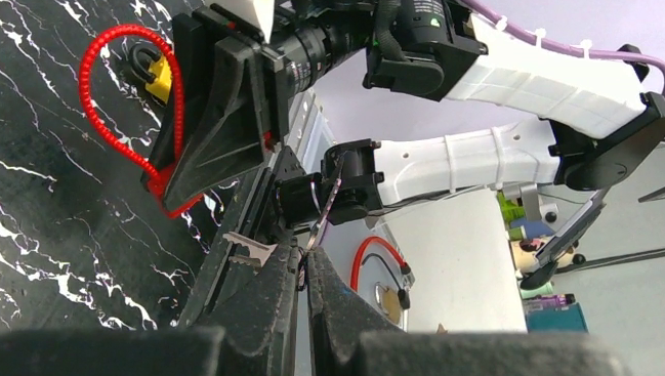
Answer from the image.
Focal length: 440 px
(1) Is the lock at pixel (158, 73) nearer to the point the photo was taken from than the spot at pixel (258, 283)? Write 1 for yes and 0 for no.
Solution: 0
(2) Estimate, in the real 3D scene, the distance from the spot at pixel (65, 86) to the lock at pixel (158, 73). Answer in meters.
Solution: I'd say 0.094 m.
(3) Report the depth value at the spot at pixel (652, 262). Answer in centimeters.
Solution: Depth: 264.4 cm.
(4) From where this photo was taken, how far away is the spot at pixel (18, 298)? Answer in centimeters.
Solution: About 26.3 cm from the camera.
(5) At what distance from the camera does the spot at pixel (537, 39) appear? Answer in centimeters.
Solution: It's roughly 37.6 cm from the lens.
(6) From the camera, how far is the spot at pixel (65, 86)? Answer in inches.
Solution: It's 13.1 in away.
